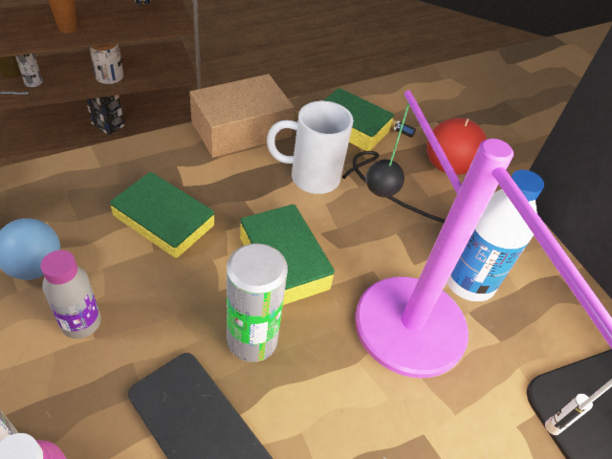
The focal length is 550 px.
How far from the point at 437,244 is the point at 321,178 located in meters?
0.243

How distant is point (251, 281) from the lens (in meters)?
0.461

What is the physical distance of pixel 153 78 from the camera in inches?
68.47

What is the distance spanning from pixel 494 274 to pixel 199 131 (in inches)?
17.05

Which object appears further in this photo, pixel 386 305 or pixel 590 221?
pixel 386 305

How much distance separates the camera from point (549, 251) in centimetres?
36.3

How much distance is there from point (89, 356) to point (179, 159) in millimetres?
302

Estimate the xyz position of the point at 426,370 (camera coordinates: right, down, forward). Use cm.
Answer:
(12.0, 14.1, 56.1)

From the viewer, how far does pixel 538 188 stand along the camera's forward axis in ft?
1.743

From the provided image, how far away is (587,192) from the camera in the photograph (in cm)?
54.1

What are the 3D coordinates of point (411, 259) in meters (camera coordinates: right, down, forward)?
(0.126, 0.036, 0.670)

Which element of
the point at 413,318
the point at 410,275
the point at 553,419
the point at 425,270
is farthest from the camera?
the point at 410,275

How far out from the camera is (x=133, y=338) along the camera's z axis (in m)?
0.560

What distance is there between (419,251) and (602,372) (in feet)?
0.739

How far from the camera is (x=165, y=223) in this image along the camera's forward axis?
0.632 metres

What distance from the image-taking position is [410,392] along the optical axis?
0.558 m
